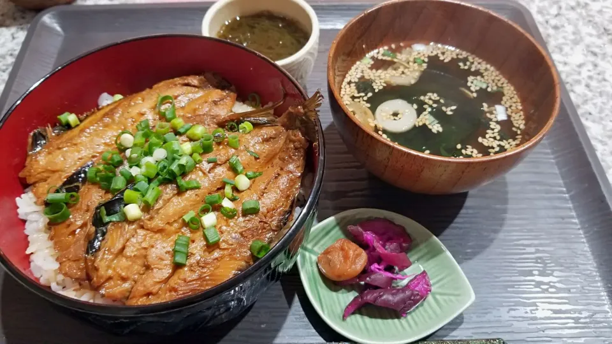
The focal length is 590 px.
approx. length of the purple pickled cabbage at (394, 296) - 41 mm.
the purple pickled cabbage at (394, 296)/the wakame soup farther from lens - The wakame soup.
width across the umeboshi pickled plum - 23 mm.
